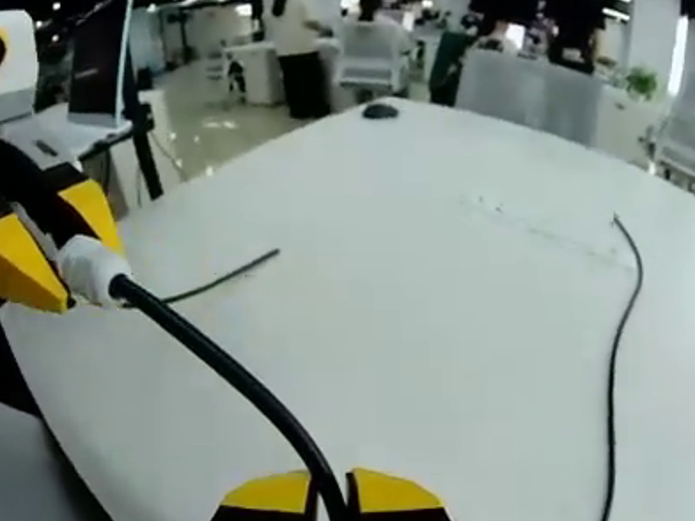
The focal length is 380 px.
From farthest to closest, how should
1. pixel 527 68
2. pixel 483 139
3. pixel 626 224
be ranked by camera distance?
pixel 527 68 > pixel 483 139 > pixel 626 224

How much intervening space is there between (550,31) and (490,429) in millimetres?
3180

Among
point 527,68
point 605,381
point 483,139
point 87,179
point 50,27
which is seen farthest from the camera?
point 50,27

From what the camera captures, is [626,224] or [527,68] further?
[527,68]

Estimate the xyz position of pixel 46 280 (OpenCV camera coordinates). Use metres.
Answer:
(-0.102, 0.005, 0.098)

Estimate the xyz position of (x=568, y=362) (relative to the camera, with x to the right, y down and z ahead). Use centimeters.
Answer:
(22.0, 9.5, 31.4)

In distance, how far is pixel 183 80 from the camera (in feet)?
14.959

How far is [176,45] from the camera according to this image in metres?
4.600

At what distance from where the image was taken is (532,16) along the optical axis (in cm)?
231.9

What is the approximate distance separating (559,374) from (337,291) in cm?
24.4

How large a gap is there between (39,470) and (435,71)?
280.5 centimetres

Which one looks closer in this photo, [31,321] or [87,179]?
[87,179]

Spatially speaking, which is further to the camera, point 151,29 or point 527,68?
point 151,29

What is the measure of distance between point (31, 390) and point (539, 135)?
1.189 m

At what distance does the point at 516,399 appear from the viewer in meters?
0.286

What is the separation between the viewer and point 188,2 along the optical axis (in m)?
4.471

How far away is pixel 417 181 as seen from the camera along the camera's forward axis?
624mm

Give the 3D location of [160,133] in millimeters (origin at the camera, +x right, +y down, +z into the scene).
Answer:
(-1003, -714, 1788)

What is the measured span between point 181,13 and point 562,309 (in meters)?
6.241

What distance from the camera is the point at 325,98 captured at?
3421 millimetres

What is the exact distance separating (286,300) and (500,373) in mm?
227

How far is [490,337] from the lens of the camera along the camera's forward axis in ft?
1.133

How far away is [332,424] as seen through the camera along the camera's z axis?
27.3 centimetres
